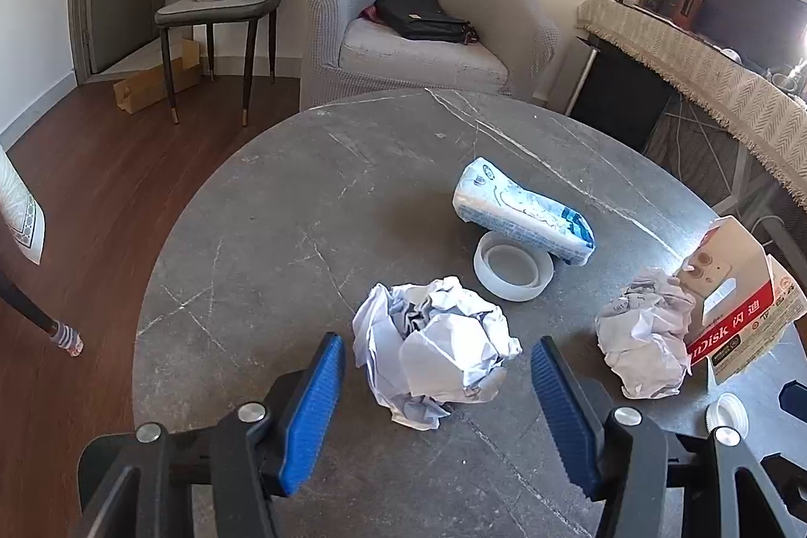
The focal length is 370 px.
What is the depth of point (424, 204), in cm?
20.9
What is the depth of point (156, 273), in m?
0.134
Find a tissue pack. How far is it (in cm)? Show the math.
Position in the image: (491, 201)
Edge pixels: (459, 181), (590, 255)
Span in pixels = sqrt((590 - 459)^2 + (255 - 181)^2) = 150 px
Actual span ≈ 7.3 cm
Depth = focal length * actual span / span in pixels = 370 * 7.3 / 150 = 18.0 cm
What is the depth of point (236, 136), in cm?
107.2
